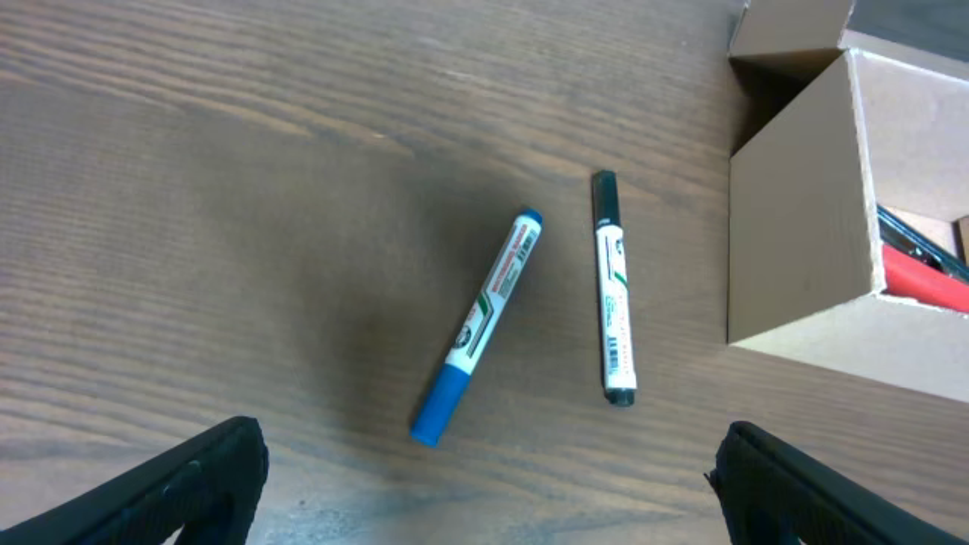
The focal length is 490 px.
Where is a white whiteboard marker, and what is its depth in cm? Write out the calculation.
Position in the image: (489, 303)
Opposite edges: (422, 441), (534, 210)
Span in the image = √((534 - 422)² + (441 - 210)²) = 257 px
True span ≈ 13.7 cm
Distance = focal length · true span / span in the image = 490 · 13.7 / 257 = 26.1 cm
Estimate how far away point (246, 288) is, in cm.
25.8
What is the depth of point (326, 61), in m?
0.317
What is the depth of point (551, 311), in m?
0.279
